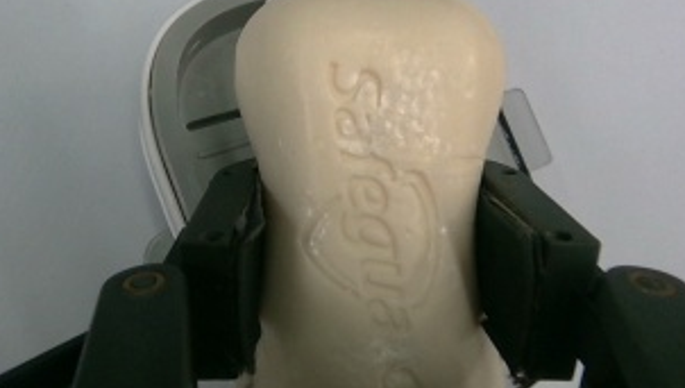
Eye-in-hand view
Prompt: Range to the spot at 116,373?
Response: Approximately 5.3 centimetres.

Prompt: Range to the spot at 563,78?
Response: Approximately 19.8 centimetres.

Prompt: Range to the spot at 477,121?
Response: Approximately 8.7 centimetres.

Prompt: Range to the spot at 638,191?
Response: Approximately 20.0 centimetres.

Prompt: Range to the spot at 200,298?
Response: Approximately 7.2 centimetres.

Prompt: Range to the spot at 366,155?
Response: Approximately 8.1 centimetres.

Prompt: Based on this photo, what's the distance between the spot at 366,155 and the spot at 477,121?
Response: Approximately 2.2 centimetres.

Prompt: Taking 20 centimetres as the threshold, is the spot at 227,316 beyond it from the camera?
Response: No.

